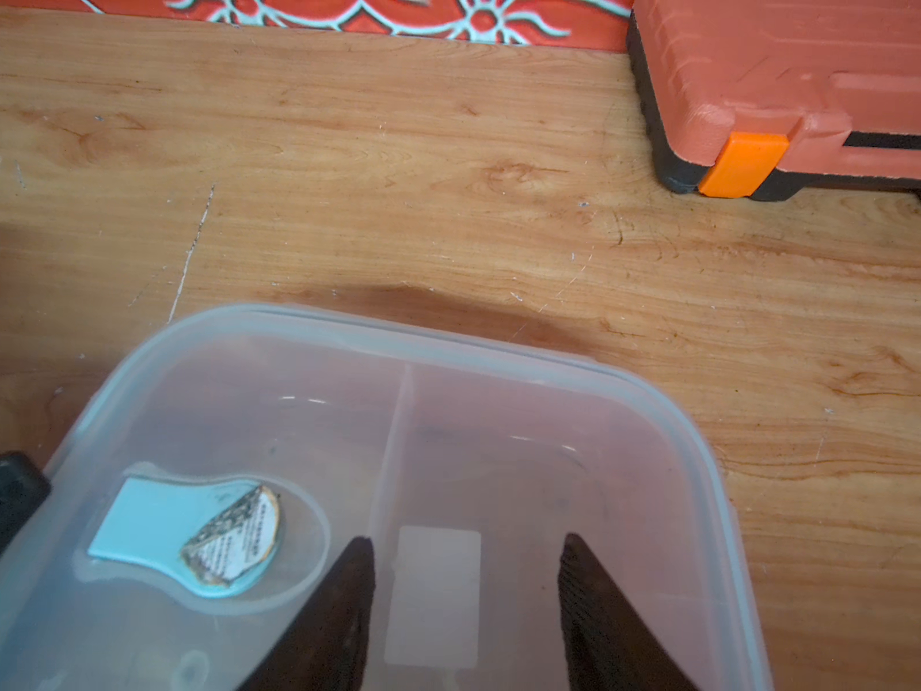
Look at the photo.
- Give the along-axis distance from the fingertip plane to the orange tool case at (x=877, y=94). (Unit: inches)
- 8.1 inches.
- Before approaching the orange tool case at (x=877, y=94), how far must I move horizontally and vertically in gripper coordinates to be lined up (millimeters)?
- Right 244 millimeters, up 105 millimeters.
